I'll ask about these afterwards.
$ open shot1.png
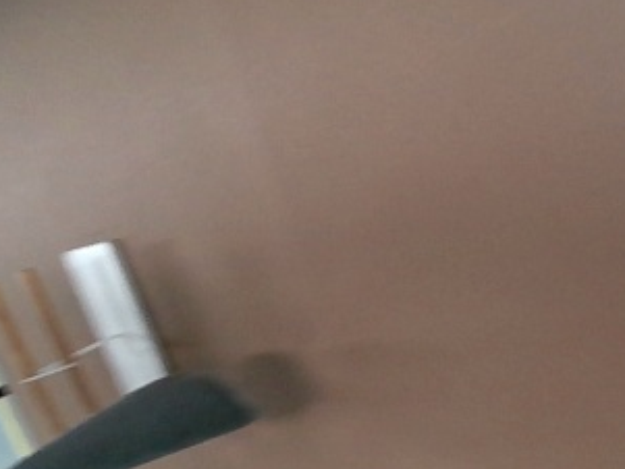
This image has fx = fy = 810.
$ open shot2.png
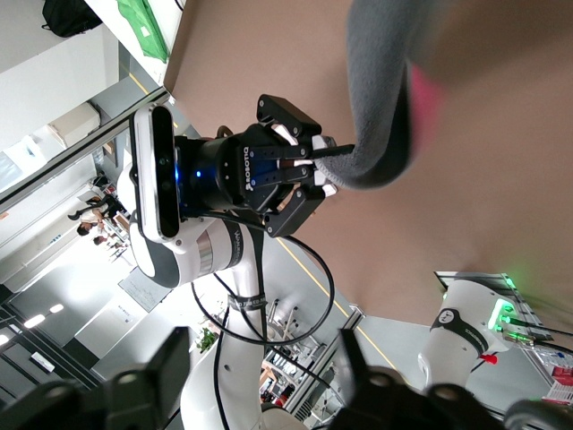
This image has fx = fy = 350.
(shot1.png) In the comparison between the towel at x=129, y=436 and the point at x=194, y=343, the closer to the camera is the towel at x=129, y=436.
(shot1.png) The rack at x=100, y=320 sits 42 in from the camera.
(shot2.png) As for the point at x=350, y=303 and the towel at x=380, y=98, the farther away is the point at x=350, y=303.
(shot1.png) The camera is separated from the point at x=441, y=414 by 29 in.
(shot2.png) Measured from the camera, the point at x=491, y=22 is 18 in away.
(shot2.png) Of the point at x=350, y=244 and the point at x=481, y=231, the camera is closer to the point at x=481, y=231.
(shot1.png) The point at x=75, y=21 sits 36 in from the camera.
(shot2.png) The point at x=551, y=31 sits 17 in from the camera.
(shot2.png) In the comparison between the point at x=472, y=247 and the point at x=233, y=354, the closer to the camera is the point at x=233, y=354.
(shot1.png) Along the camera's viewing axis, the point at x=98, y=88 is 37 in out.
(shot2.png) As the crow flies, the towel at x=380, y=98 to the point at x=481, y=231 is 24 in.
